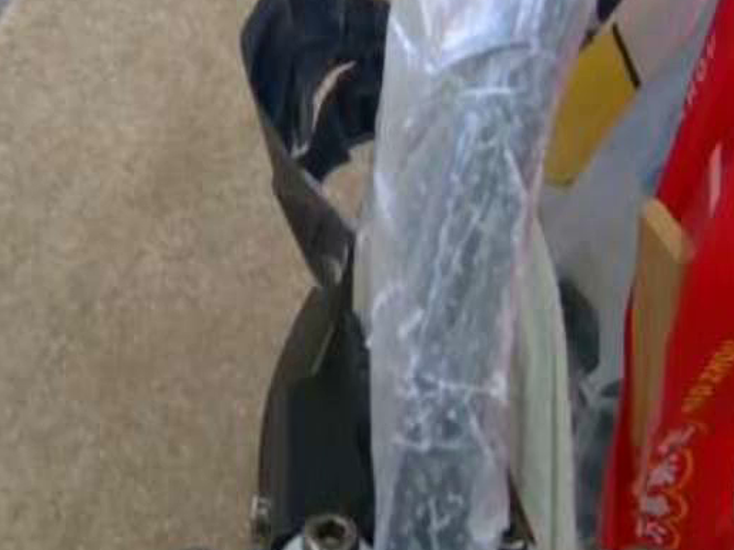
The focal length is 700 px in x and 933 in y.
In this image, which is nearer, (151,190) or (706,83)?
(706,83)

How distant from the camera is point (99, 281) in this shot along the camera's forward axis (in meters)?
0.412

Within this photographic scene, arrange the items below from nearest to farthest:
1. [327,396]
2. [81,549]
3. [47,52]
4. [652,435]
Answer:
[327,396], [652,435], [81,549], [47,52]

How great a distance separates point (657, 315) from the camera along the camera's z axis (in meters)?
0.143

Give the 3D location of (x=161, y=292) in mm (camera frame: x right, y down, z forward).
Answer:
(-127, 8, 419)

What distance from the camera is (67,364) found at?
387 millimetres

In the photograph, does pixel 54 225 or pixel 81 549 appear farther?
pixel 54 225

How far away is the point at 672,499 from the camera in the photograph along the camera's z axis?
153 millimetres

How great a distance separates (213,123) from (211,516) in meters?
0.206

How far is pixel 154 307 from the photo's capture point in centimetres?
41.4

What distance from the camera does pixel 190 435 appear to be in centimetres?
38.9

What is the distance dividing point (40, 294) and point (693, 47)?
0.366m

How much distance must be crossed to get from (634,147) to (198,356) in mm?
306

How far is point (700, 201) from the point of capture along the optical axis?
133 millimetres

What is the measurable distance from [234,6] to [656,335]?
17.14 inches

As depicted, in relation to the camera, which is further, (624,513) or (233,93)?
(233,93)

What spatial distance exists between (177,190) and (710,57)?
1.200 feet

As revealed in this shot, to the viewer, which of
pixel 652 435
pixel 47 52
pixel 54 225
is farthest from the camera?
pixel 47 52

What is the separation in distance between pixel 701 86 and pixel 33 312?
0.368 meters

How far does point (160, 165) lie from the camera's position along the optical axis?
0.453 m

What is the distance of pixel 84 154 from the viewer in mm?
444

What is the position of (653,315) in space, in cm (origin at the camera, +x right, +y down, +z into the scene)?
(5.6, 0.6, 14.4)

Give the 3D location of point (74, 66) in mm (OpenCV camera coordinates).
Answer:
(-199, -106, 468)
